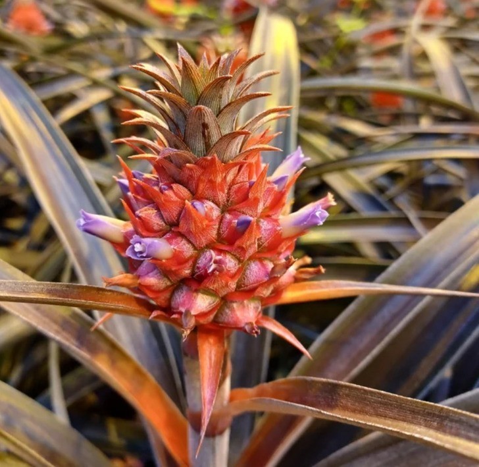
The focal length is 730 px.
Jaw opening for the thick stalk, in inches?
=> About 0.6 inches across.
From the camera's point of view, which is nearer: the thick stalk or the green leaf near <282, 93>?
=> Should be the thick stalk.
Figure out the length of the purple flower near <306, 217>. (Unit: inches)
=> Roughly 0.8 inches.
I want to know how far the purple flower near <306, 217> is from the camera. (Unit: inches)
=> Depth: 8.9 inches.
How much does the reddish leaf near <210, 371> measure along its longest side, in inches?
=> Looks like 1.5 inches.
